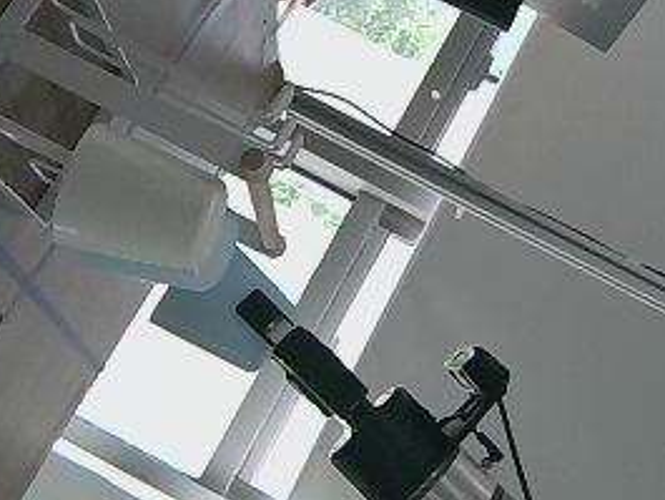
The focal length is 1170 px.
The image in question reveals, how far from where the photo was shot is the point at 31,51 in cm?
68.2

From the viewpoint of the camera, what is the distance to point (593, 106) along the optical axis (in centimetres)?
273.0

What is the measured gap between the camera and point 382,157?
1403mm

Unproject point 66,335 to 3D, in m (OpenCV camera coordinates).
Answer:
(-0.251, 0.080, 1.146)

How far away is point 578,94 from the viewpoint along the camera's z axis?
2.737m

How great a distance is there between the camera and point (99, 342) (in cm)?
126.8

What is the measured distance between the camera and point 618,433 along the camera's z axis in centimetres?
250.5

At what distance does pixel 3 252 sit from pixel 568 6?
697 mm

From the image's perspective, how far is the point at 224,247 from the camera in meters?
0.768

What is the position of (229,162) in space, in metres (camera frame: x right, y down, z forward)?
(-0.057, -0.050, 0.663)

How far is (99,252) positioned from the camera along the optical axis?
70.8 centimetres

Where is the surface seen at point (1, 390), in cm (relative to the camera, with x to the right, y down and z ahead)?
(-28.3, 12.0, 104.4)

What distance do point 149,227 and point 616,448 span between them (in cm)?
200.6

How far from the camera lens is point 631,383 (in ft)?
8.299
